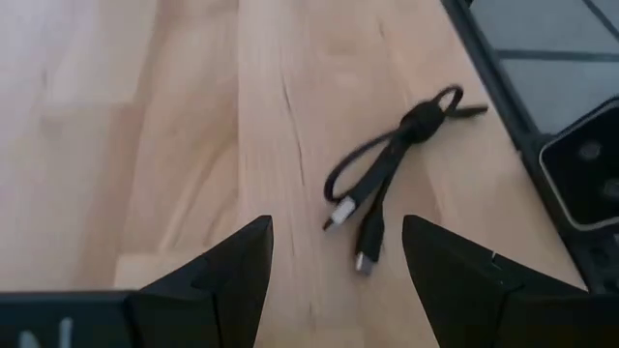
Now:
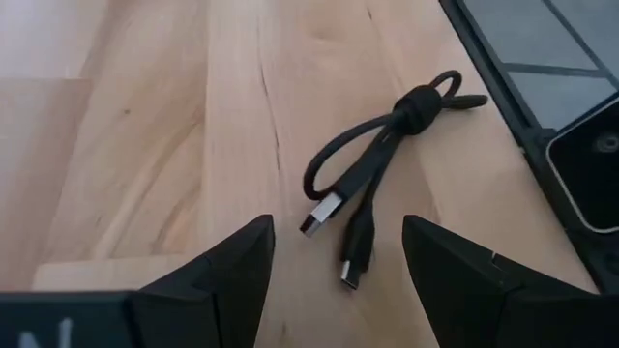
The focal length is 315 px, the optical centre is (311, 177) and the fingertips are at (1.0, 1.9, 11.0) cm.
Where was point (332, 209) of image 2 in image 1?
[348, 211]
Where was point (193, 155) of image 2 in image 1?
[231, 167]
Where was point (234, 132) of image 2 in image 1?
[263, 146]
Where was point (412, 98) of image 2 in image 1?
[416, 114]
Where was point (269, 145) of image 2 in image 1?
[293, 155]
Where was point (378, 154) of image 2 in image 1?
[386, 164]
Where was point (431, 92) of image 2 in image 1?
[434, 108]
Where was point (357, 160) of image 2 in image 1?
[368, 170]
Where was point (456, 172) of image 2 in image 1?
[457, 175]
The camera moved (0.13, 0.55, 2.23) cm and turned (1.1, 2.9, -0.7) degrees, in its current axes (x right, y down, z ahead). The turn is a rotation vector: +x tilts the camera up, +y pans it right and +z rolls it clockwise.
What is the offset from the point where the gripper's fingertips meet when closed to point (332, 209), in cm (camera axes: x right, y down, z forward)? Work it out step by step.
Same point in image 1: (348, 211)
Lens distortion: small
Without the rotation = (348, 211) rotated by (-1.1, -2.9, 0.7) degrees = (332, 217)
Parallax in y = 217 - 209 = 8 px, too small to triangulate
Estimated depth ~ 10.8 cm
Right of the camera = (x - centre x) * depth / focal length = (332 - 311) * 10.8 / 315 = 0.7 cm
Down from the camera = (y - centre y) * depth / focal length = (209 - 177) * 10.8 / 315 = 1.1 cm
From the fingertips = (right, down, depth) - fingertips = (0.7, 1.1, 10.8) - (1.0, 1.9, 11.0) = (-0.3, -0.8, -0.2) cm
Between the fingers? yes
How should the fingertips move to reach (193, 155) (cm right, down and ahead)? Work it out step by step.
Same point in image 1: (231, 167)
Lens distortion: small
Without the rotation = (231, 167) rotated by (-1.1, -2.9, 0.7) degrees = (214, 172)
Parallax in x = 214 - 193 = 21 px
Pixels from centre = 214 - 311 = -97 px
Depth = (focal length * move right - pixels from centre * move ahead) / parallax = (315 * 0.13 - (-97) * 2.23) / 21 = (40.95 - (-216.31)) / 21 = 257.26 / 21 = 12.3 cm
Right of the camera = (x - centre x) * depth / focal length = (193 - 311) * 12.3 / 315 = -4.6 cm
Down from the camera = (y - centre y) * depth / focal length = (155 - 177) * 12.3 / 315 = -0.9 cm
From the fingertips = (right, down, depth) - fingertips = (-4.6, -0.9, 12.3) - (1.0, 1.9, 11.0) = (-5.6, -2.8, 1.3) cm
Between the fingers? no
